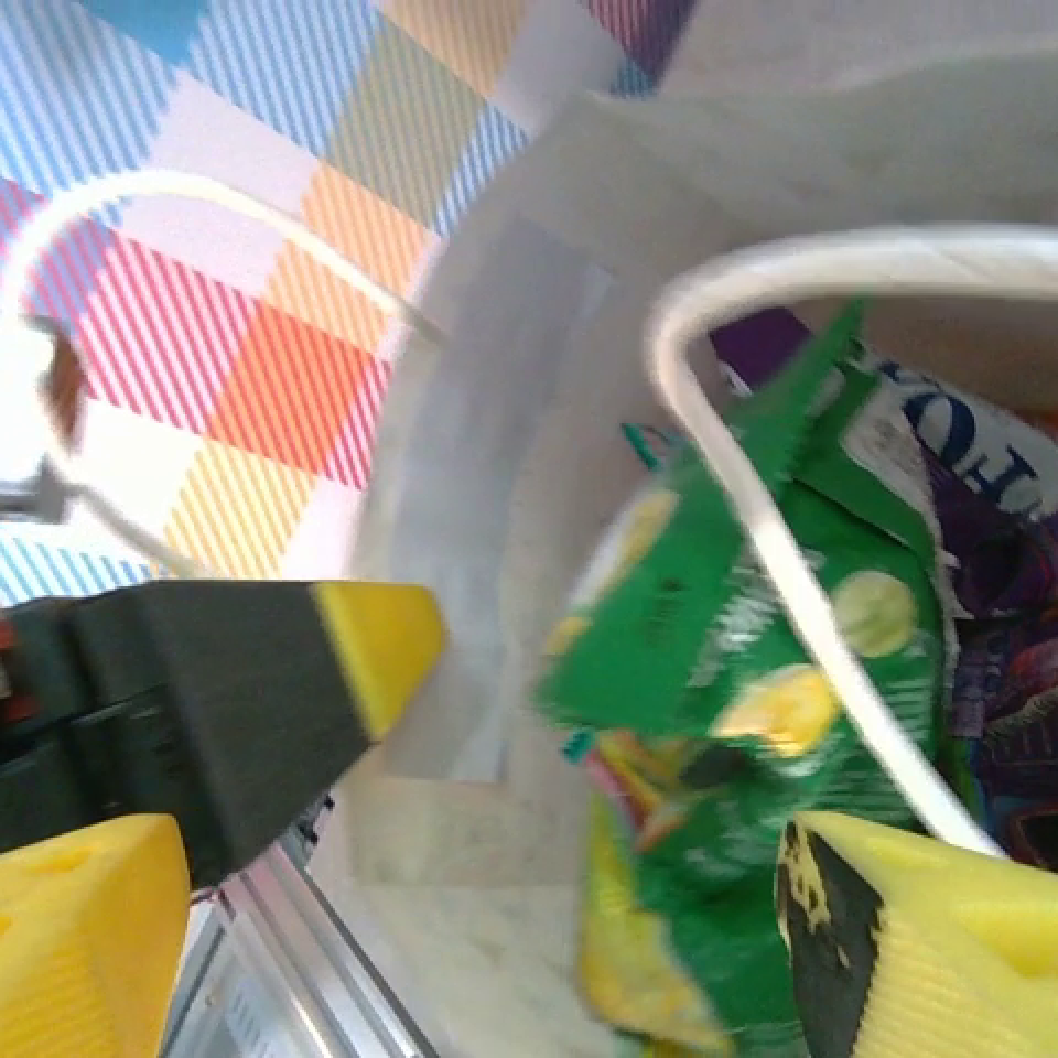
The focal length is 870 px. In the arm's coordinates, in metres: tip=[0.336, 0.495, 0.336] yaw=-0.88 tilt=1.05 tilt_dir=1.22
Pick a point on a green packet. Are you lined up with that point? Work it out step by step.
Green packet: pixel (675, 651)
Where the gripper would land if lowered vertically: (735, 863)
Error right in the image ≈ 0.004 m
Error up in the image ≈ 0.029 m
Image right, in the arm's axes = (cos(yaw), sin(yaw)) = (cos(-0.88), sin(-0.88)) = (0.637, -0.771)
Image up, in the arm's axes = (-sin(yaw), cos(yaw)) = (0.771, 0.637)
Move = error right × image right + error up × image up = 0.004 × (0.637, -0.771) + 0.029 × (0.771, 0.637) = (0.025, 0.015) m
Target = tip + move = (0.336, 0.495) + (0.025, 0.015) = (0.361, 0.510) m
Length of the move = √(0.025² + 0.015²) = 0.029 m
Lined up (within 0.02 m)? 0.029 ≥ 0.02, so no
